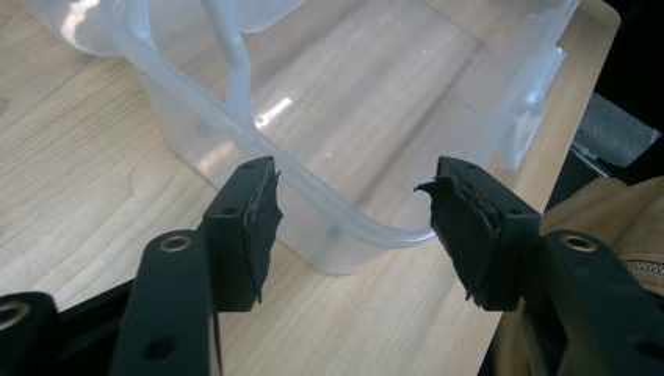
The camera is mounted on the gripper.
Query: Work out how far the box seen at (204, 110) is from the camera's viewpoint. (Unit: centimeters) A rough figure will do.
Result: Approximately 14 centimeters.
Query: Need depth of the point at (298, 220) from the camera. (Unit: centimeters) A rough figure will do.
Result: Approximately 19 centimeters.
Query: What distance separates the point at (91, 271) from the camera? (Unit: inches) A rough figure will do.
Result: Approximately 8 inches.
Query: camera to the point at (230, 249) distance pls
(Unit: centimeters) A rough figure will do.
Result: Approximately 8 centimeters.
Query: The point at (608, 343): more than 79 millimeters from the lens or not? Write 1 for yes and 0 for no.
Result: 0
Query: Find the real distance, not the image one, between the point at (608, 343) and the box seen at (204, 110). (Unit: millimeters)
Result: Approximately 144 millimeters.
